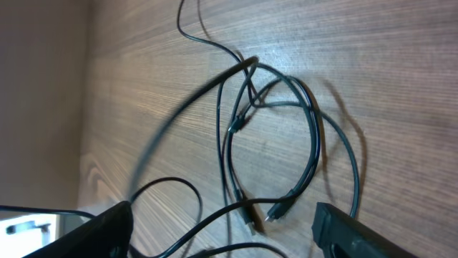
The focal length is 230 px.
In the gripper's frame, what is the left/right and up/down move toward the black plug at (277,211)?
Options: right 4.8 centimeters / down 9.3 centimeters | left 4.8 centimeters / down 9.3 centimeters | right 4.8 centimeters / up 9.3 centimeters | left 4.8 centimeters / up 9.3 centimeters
right 4.8 centimeters / down 9.3 centimeters
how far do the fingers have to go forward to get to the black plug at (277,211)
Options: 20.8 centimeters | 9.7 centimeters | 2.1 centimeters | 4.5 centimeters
9.7 centimeters
